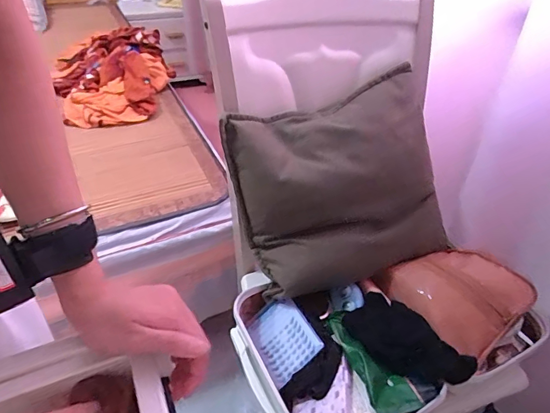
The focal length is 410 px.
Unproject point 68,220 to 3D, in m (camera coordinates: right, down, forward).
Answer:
(-0.171, 0.012, 0.349)

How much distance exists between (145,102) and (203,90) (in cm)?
115.2

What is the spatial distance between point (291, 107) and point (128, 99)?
2.490 ft

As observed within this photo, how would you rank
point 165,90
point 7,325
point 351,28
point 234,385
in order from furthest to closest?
point 165,90 → point 234,385 → point 351,28 → point 7,325

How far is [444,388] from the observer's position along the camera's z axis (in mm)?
550

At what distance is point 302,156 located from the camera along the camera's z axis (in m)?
0.660

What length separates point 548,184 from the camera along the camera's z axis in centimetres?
61.2

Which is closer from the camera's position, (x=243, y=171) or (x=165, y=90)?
(x=243, y=171)

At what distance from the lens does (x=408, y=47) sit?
730 millimetres

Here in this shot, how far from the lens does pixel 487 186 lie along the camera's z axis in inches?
31.10

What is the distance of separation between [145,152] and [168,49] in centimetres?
144.0

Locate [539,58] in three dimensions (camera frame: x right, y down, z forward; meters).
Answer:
(0.366, -0.204, 0.549)

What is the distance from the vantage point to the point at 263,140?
649mm

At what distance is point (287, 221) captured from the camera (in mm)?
667

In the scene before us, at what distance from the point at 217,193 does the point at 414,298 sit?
52.5cm

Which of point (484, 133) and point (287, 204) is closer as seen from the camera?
point (287, 204)

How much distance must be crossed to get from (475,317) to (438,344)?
0.232 feet

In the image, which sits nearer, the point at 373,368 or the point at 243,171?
the point at 373,368

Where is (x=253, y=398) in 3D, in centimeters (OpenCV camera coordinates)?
(-5.2, 47.3, 101.3)

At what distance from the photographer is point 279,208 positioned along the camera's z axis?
0.662m

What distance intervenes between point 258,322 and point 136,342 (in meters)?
0.379

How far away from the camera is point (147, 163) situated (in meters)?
1.116

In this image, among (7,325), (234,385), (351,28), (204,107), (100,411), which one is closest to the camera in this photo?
(100,411)
